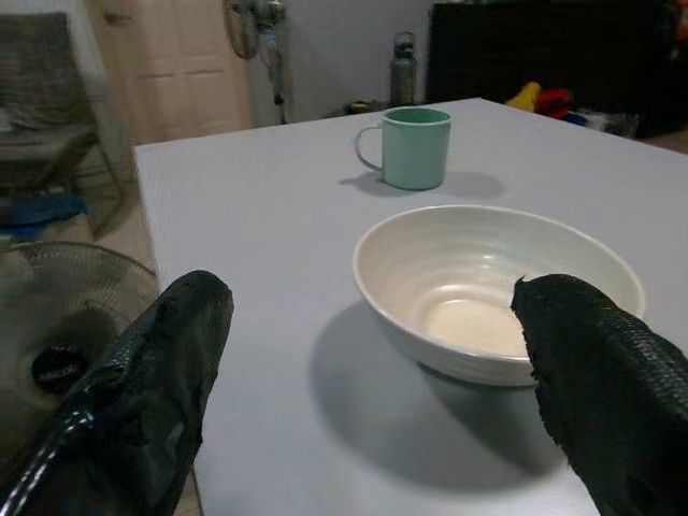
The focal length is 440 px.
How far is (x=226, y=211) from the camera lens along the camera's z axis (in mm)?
467

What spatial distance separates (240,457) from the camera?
21.5 centimetres

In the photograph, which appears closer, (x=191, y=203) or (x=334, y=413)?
(x=334, y=413)

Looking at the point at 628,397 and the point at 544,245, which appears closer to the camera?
the point at 628,397

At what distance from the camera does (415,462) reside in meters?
0.21

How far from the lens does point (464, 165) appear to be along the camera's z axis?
0.57 m

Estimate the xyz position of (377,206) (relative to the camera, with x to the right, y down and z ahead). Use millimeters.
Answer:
(33, -51, 464)

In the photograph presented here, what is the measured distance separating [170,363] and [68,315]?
861mm

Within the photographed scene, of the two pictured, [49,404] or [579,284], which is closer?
[579,284]

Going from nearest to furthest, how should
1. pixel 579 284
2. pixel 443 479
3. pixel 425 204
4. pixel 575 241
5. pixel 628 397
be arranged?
1. pixel 628 397
2. pixel 579 284
3. pixel 443 479
4. pixel 575 241
5. pixel 425 204

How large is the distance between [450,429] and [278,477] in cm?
9.0

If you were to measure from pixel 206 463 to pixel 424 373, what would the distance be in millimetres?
128

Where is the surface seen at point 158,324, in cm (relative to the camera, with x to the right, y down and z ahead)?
(-3.1, 1.1, 7.1)

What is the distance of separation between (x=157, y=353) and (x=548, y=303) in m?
0.07

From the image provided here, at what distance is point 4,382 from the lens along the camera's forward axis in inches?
28.16

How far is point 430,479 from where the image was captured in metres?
0.20

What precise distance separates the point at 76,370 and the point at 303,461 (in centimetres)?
70.1

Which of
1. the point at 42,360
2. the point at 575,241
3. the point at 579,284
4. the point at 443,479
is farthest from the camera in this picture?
the point at 42,360

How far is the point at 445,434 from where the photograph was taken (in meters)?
0.22

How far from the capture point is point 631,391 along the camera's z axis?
63 mm

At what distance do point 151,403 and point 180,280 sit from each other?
0.04 meters

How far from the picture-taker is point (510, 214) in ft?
0.97

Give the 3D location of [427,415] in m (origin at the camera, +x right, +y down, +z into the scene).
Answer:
(0.043, 0.086, 0.234)
